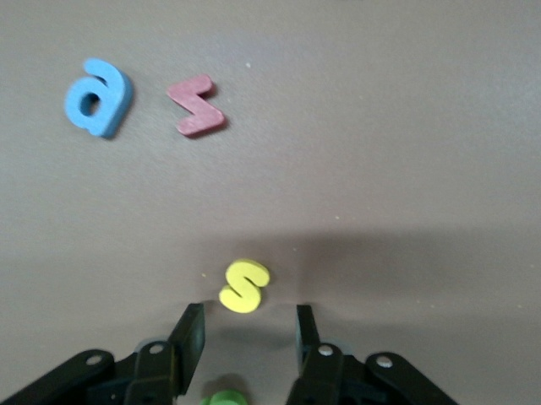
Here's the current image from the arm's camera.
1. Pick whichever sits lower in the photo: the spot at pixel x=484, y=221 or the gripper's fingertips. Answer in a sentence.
In the photo, the gripper's fingertips appear lower than the spot at pixel x=484, y=221.
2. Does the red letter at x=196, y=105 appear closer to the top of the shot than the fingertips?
Yes.
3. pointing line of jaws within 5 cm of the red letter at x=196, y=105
no
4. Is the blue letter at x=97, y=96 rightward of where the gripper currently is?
no
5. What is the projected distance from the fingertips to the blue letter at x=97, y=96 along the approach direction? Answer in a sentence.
Depth-wise, along the approach, the blue letter at x=97, y=96 lies in front of the fingers by 0.012 m.
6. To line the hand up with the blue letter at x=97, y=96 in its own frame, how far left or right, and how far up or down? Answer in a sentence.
The gripper should go 0.076 m to the left and 0.113 m up.
